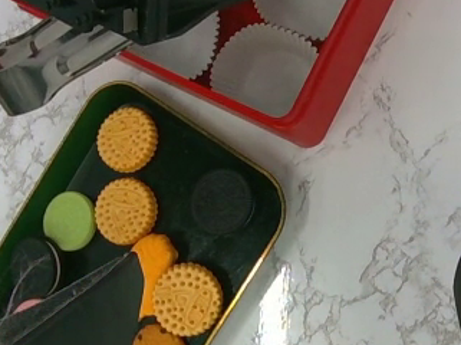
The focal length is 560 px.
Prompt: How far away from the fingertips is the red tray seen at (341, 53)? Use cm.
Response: 21.8

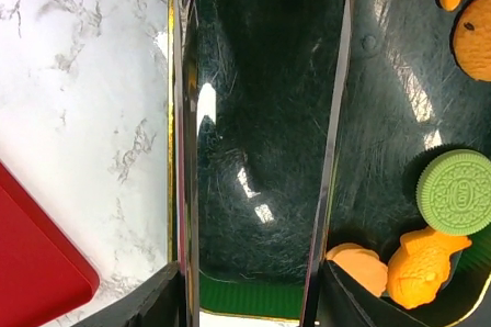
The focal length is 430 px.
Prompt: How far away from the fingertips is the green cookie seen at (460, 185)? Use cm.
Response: 13.5

